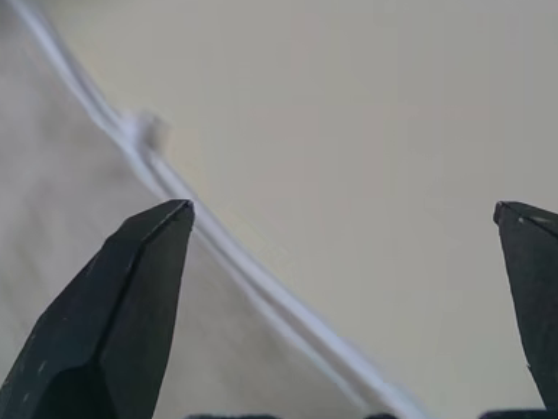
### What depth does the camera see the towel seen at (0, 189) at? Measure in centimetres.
29.5

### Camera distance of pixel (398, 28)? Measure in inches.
14.9

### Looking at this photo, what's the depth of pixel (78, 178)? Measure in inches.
11.8

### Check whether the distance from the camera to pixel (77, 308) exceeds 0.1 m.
no

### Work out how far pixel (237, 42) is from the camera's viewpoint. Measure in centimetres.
37.2

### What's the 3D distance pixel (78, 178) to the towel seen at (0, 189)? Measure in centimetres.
4.0

